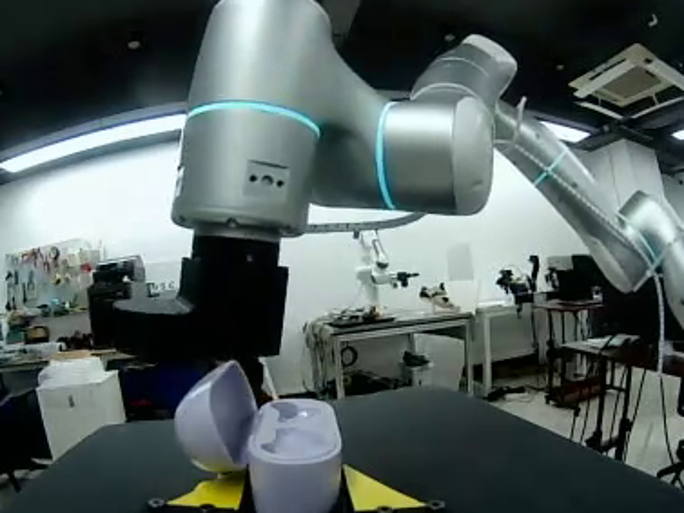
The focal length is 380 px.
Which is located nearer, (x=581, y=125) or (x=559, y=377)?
(x=559, y=377)

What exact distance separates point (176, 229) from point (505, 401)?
302.9cm

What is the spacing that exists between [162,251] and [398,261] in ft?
6.488

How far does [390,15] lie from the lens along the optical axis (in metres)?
2.828

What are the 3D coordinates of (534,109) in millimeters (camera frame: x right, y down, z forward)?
(1981, -1586, 3405)

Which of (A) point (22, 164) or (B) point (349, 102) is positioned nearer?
(B) point (349, 102)

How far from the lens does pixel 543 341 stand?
3.250 meters

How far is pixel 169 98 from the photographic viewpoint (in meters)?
2.905

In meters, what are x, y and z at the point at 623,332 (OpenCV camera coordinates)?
(0.855, 0.178, 0.911)

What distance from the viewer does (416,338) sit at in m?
3.207

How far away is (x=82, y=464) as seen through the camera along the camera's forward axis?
0.386 m

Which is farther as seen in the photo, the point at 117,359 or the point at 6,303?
the point at 6,303

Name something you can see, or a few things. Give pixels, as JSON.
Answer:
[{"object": "case", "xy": [282, 455]}]

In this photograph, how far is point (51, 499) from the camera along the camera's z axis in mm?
280

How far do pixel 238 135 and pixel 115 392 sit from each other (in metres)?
2.310

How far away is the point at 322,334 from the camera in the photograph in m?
2.472

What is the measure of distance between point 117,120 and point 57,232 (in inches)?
47.09

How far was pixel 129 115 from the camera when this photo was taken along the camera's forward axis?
258.8 centimetres
